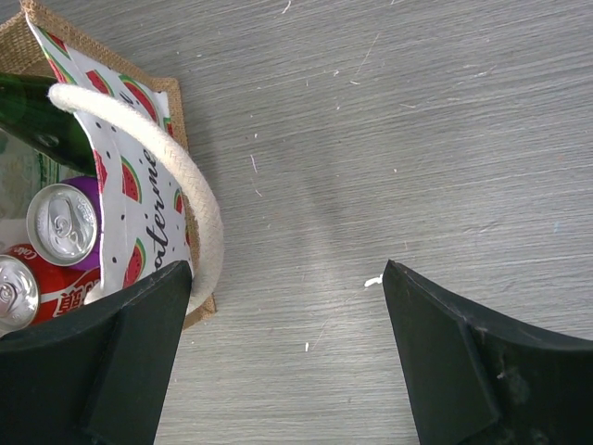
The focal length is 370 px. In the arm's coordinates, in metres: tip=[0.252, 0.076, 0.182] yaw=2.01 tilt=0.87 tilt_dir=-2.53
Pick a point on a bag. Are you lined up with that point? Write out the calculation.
Bag: pixel (106, 74)
Spot straight below the gripper: (329, 242)
Gap right in the picture ≈ -0.143 m
Gap up in the picture ≈ 0.120 m
Picture right, in the arm's axes = (cos(yaw), sin(yaw)) = (cos(2.01), sin(2.01)) = (-0.425, 0.905)
Picture up, in the arm's axes = (-sin(yaw), cos(yaw)) = (-0.905, -0.425)
Move = gap right · picture right + gap up · picture up = -0.143 · (-0.425, 0.905) + 0.120 · (-0.905, -0.425) = (-0.048, -0.180) m
New position = tip + move = (0.252, 0.076) + (-0.048, -0.180) = (0.204, -0.104) m
Length of the move = √((-0.048)² + (-0.180)²) = 0.186 m
Lined up (within 0.02 m)? 0.186 ≥ 0.02, so no
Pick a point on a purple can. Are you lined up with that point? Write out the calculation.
Purple can: pixel (65, 210)
Spot straight below the gripper: (329, 242)
Gap right in the picture ≈ -0.159 m
Gap up in the picture ≈ 0.026 m
Picture right, in the arm's axes = (cos(yaw), sin(yaw)) = (cos(2.01), sin(2.01)) = (-0.425, 0.905)
Picture up, in the arm's axes = (-sin(yaw), cos(yaw)) = (-0.905, -0.425)
Move = gap right · picture right + gap up · picture up = -0.159 · (-0.425, 0.905) + 0.026 · (-0.905, -0.425) = (0.044, -0.155) m
New position = tip + move = (0.252, 0.076) + (0.044, -0.155) = (0.296, -0.079) m
Length of the move = √(0.044² + (-0.155)²) = 0.161 m
Lined up (within 0.02 m)? 0.161 ≥ 0.02, so no
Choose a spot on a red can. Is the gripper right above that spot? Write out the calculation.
Red can: pixel (40, 291)
Spot straight below the gripper: (329, 242)
Gap right in the picture ≈ -0.183 m
Gap up in the picture ≈ -0.028 m
Picture right, in the arm's axes = (cos(yaw), sin(yaw)) = (cos(2.01), sin(2.01)) = (-0.425, 0.905)
Picture up, in the arm's axes = (-sin(yaw), cos(yaw)) = (-0.905, -0.425)
Move = gap right · picture right + gap up · picture up = -0.183 · (-0.425, 0.905) + (-0.028) · (-0.905, -0.425) = (0.103, -0.154) m
New position = tip + move = (0.252, 0.076) + (0.103, -0.154) = (0.355, -0.078) m
Length of the move = √(0.103² + (-0.154)²) = 0.185 m
Lined up (within 0.02 m)? 0.185 ≥ 0.02, so no
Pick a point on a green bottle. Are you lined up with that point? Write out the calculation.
Green bottle: pixel (30, 116)
Spot straight below the gripper: (329, 242)
Gap right in the picture ≈ -0.156 m
Gap up in the picture ≈ 0.080 m
Picture right, in the arm's axes = (cos(yaw), sin(yaw)) = (cos(2.01), sin(2.01)) = (-0.425, 0.905)
Picture up, in the arm's axes = (-sin(yaw), cos(yaw)) = (-0.905, -0.425)
Move = gap right · picture right + gap up · picture up = -0.156 · (-0.425, 0.905) + 0.080 · (-0.905, -0.425) = (-0.006, -0.175) m
New position = tip + move = (0.252, 0.076) + (-0.006, -0.175) = (0.246, -0.099) m
Length of the move = √((-0.006)² + (-0.175)²) = 0.175 m
Lined up (within 0.02 m)? 0.175 ≥ 0.02, so no
